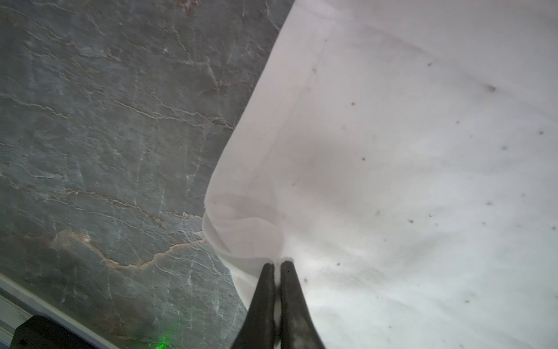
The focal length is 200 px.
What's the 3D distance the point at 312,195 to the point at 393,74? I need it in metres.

0.07 m

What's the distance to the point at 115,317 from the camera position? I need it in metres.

Roughly 0.15 m from the viewpoint.

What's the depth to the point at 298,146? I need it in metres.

Roughly 0.11 m from the viewpoint.

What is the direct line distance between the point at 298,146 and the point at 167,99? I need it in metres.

approx 0.08 m

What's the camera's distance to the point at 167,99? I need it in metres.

About 0.12 m.

